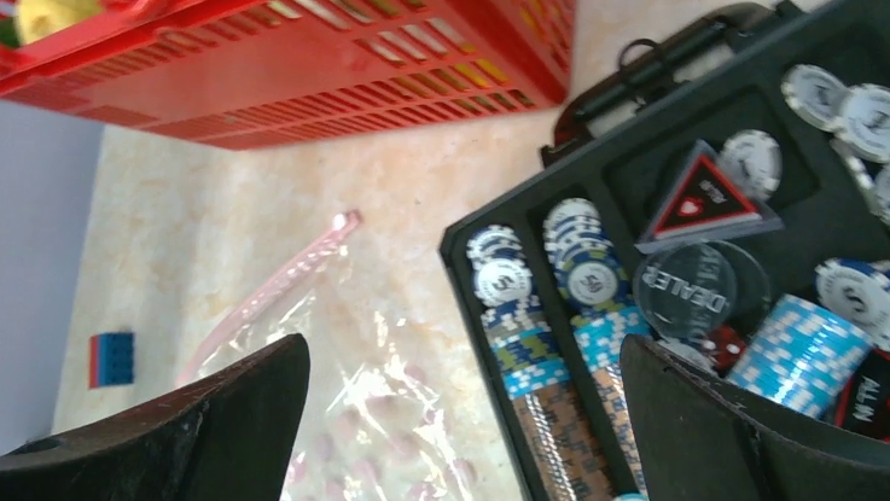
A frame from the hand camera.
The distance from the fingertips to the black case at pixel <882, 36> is 256 millimetres.
